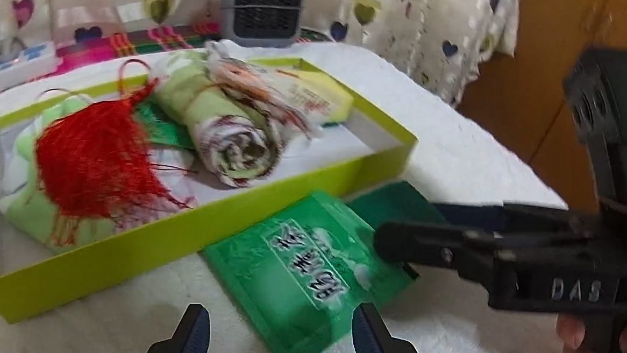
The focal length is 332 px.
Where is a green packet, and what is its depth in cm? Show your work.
Location: (307, 274)
Opposite edges: (244, 315), (368, 224)
Size in pixels = √((368 − 244)² + (315 − 224)²) = 154 px
Physical size ≈ 7.5 cm
Depth = focal length × physical size ÷ size in pixels = 332 × 7.5 ÷ 154 = 16.2 cm
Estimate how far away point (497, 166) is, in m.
0.31
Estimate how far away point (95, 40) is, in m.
0.39
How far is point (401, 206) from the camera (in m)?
0.18
